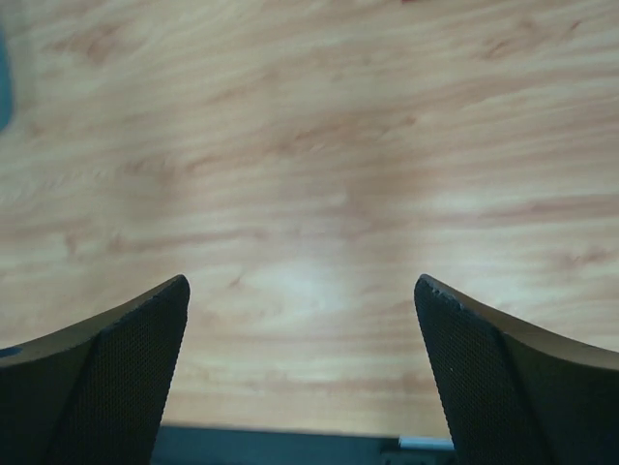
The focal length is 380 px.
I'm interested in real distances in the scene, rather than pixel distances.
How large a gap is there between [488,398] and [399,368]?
1.247 ft

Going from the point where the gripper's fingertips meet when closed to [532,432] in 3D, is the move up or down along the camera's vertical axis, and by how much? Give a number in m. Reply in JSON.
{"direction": "down", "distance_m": 0.019}

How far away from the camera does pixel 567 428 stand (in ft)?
0.208

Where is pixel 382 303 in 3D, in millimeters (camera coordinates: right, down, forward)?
(91, 86, 441)

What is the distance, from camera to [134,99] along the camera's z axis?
0.511 meters

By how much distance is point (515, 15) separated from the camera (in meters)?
0.370

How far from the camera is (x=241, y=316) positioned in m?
0.498

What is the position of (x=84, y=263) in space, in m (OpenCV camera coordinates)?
(-0.337, 0.049, 0.567)

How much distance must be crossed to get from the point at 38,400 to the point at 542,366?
9.2 cm

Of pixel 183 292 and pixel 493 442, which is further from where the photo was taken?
pixel 183 292

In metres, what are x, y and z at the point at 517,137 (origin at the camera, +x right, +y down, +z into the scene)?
(0.219, -0.096, 0.381)

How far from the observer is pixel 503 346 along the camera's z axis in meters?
0.083

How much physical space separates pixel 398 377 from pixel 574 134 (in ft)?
1.054

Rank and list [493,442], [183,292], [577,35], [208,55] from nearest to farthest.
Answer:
[493,442] < [183,292] < [577,35] < [208,55]

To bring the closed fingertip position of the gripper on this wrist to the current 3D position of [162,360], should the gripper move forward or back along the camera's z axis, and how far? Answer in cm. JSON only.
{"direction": "back", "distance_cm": 3.0}

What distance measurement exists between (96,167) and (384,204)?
41.6 centimetres

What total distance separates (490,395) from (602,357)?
28 millimetres

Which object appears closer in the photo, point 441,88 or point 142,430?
point 142,430

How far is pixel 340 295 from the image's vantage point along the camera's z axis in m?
0.455

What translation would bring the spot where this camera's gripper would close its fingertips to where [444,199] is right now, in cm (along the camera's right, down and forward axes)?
(15.3, -5.5, 26.0)

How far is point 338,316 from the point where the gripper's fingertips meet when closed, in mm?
324

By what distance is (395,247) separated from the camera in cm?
43.0

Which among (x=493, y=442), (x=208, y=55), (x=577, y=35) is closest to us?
(x=493, y=442)

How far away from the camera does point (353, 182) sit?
436 mm

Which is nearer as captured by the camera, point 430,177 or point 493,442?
point 493,442

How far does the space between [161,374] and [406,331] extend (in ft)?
1.202

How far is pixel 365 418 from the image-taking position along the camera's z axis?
46.2cm
